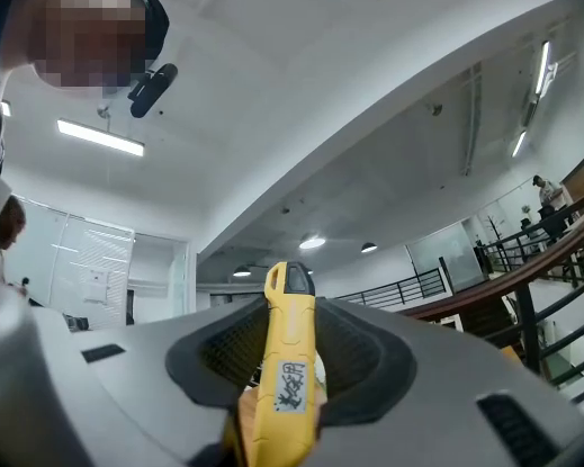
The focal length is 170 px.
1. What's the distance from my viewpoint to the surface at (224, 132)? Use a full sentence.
The surface at (224, 132) is at a depth of 2.319 metres.
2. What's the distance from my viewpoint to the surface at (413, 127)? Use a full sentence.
The surface at (413, 127) is at a depth of 2.339 metres.
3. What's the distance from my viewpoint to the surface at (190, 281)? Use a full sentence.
The surface at (190, 281) is at a depth of 2.459 metres.
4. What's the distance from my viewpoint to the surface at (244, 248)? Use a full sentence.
The surface at (244, 248) is at a depth of 5.577 metres.
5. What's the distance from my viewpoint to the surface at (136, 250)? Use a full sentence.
The surface at (136, 250) is at a depth of 2.260 metres.
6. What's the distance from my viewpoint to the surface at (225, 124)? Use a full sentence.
The surface at (225, 124) is at a depth of 2.202 metres.
